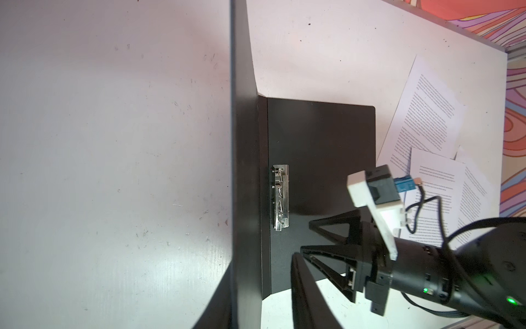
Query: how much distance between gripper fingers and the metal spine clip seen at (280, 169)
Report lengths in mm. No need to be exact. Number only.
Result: 215
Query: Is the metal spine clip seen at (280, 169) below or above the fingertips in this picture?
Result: above
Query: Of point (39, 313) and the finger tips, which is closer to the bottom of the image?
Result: point (39, 313)
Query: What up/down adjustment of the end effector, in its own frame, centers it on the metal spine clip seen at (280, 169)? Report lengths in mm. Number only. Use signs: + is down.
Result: 59
